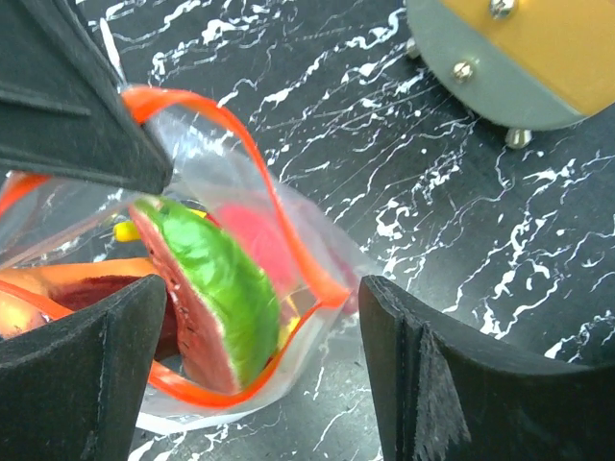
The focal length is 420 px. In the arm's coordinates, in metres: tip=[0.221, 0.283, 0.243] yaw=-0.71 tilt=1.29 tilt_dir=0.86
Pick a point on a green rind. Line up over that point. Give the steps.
Green rind: at (197, 254)
Spot straight below the gripper: (273, 361)
Offset right in the picture ≈ -0.025 m
Offset up in the picture ≈ 0.014 m
Picture right, in the arm's axes = (cos(yaw), sin(yaw)) = (cos(-0.71), sin(-0.71)) = (0.758, -0.652)
Picture up, in the arm's axes = (-sin(yaw), cos(yaw)) = (0.652, 0.758)
Move = offset right × picture right + offset up × picture up = -0.025 × (0.758, -0.652) + 0.014 × (0.652, 0.758) = (-0.010, 0.027) m
Target = tip + move = (0.221, 0.283) + (-0.010, 0.027) = (0.211, 0.310) m
Length of the move = √((-0.010)² + 0.027²) = 0.029 m
Lined up to begin with (within 0.02 m)? 0.029 ≥ 0.02, so no
